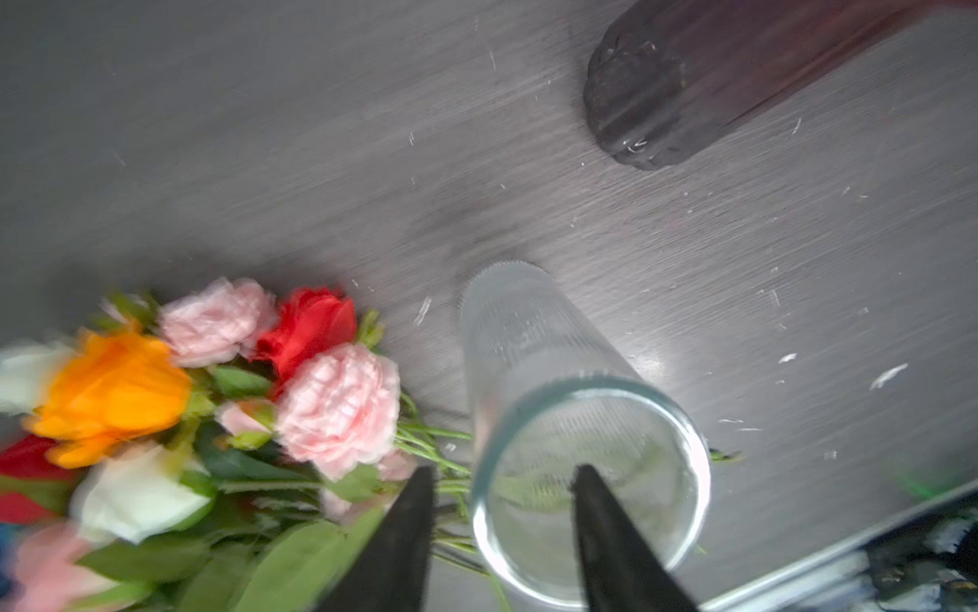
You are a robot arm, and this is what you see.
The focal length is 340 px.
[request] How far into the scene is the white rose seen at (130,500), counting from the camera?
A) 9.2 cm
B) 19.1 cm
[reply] B
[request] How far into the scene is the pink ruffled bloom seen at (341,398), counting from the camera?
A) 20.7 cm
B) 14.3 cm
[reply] A
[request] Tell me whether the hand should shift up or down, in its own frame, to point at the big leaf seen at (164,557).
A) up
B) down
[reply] B
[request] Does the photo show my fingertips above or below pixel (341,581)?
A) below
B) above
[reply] B
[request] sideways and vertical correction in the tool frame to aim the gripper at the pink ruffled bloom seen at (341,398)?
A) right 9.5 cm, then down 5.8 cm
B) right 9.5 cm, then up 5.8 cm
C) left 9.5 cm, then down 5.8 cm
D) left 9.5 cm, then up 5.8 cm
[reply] C
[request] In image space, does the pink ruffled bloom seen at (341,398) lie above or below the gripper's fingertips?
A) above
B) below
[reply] A
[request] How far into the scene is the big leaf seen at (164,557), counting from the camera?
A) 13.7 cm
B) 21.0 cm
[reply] B
